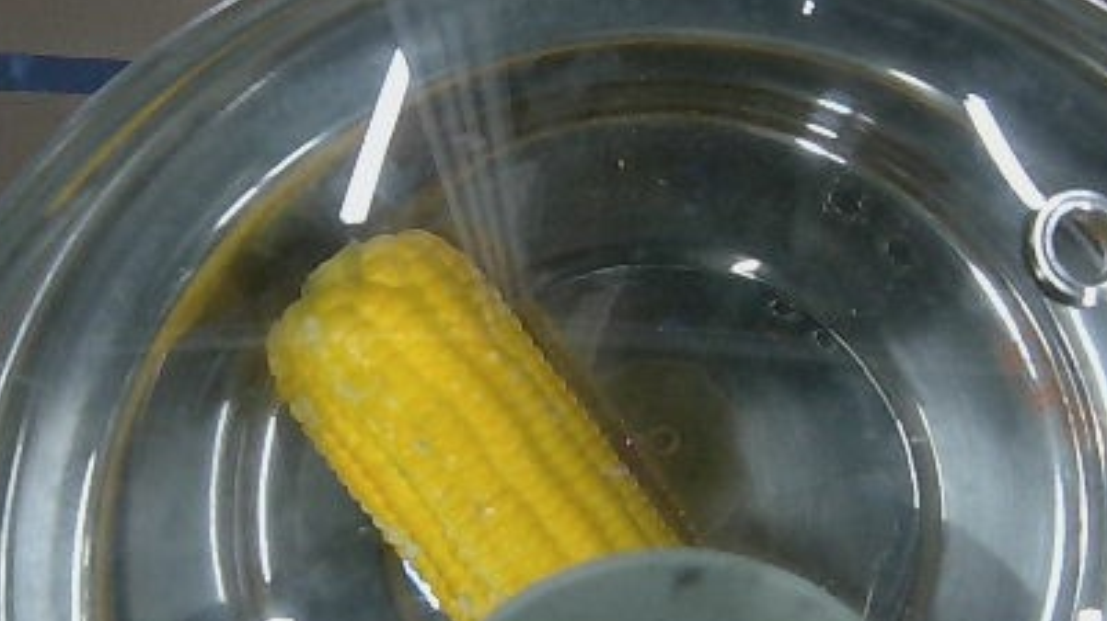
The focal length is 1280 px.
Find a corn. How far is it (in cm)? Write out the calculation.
Location: (404, 365)
Edges: (361, 507), (547, 368)
Apparent span = sqrt((547 - 361)^2 + (507 - 368)^2) = 232 px
True span: about 4.7 cm
Distance = focal length * true span / apparent span = 1280 * 4.7 / 232 = 25.9 cm
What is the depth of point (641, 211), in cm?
26.4
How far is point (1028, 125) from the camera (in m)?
0.213
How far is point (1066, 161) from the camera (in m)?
0.214
